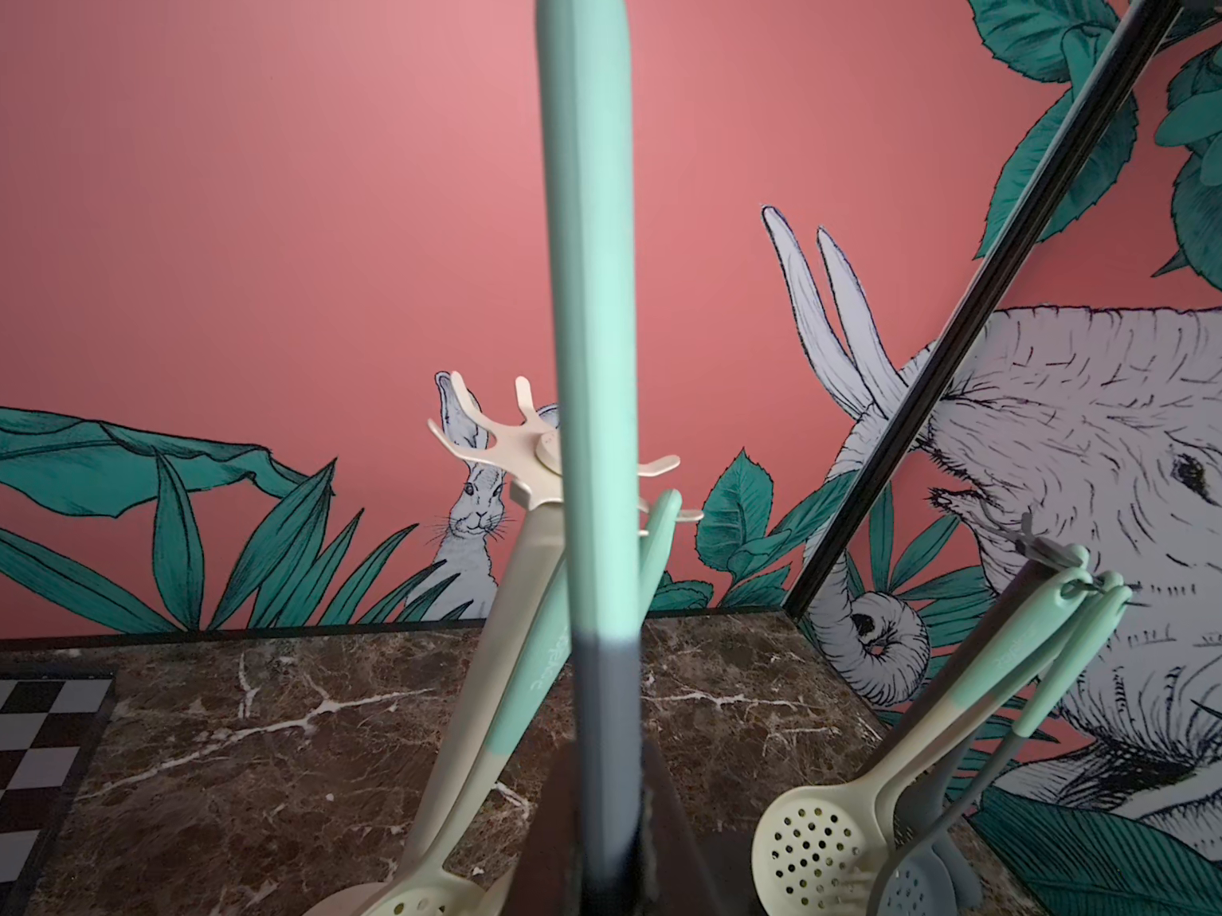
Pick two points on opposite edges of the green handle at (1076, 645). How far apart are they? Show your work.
True span: about 10.6 cm
Opposite edges: (1012, 731), (1121, 585)
Span in the image = sqrt((1121 - 1012)^2 + (731 - 585)^2) = 182 px
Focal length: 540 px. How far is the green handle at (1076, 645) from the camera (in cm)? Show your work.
Depth = focal length * true span / span in the image = 540 * 10.6 / 182 = 31.5 cm
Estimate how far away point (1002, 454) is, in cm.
78.9
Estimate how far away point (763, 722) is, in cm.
71.8
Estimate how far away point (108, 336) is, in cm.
40.8
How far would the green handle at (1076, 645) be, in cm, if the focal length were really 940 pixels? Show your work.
Depth = focal length * true span / span in the image = 940 * 10.6 / 182 = 54.7 cm
